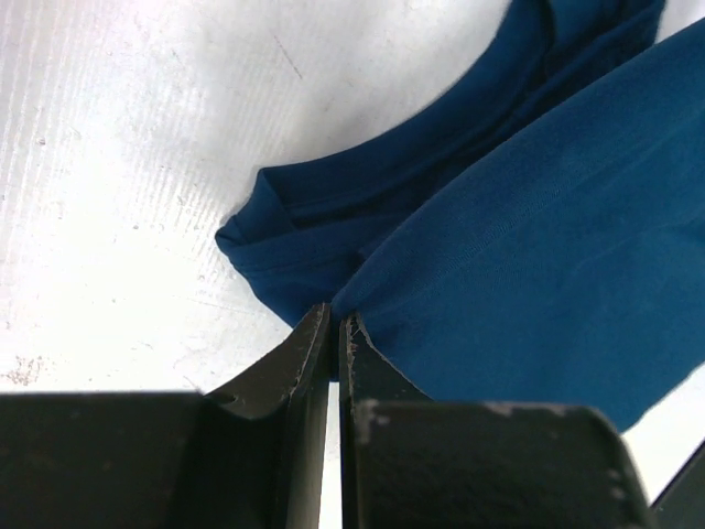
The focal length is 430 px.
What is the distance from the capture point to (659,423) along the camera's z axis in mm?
308

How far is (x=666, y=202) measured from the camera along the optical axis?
0.206 metres

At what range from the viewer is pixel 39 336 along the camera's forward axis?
0.644 feet

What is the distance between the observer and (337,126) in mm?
190

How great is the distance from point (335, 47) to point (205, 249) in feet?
0.341

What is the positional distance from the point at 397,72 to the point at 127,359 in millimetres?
184

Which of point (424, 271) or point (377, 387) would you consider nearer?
point (377, 387)

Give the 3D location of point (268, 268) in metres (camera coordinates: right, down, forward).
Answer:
(-0.037, -0.001, 0.197)

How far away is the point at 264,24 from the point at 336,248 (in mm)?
95

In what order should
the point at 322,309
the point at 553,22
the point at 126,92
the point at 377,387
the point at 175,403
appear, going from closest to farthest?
the point at 175,403
the point at 377,387
the point at 322,309
the point at 126,92
the point at 553,22

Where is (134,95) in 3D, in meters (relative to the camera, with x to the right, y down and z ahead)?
(-0.085, -0.069, 0.169)

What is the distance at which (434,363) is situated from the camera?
0.207 meters

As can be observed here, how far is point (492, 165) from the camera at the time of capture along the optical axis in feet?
0.504

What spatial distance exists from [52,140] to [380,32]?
139mm

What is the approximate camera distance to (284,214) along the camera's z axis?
0.633 feet

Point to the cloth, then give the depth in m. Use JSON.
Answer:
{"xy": [518, 231], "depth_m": 0.183}

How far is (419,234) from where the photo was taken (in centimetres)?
15.0

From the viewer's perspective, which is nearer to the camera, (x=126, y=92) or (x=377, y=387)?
(x=377, y=387)
